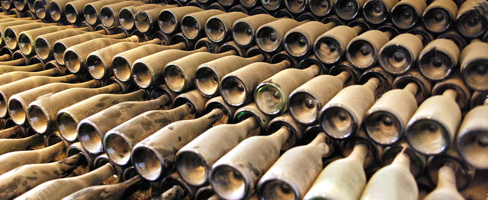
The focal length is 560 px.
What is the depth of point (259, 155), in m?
1.239
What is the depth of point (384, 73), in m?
1.455
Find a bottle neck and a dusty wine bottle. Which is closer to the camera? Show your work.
Bottle neck: at (98, 175), depth ≈ 139.1 cm
Dusty wine bottle: at (62, 101), depth ≈ 153.3 cm
Comparison: 139.1 < 153.3
Closer: bottle neck
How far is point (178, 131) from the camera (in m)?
1.345
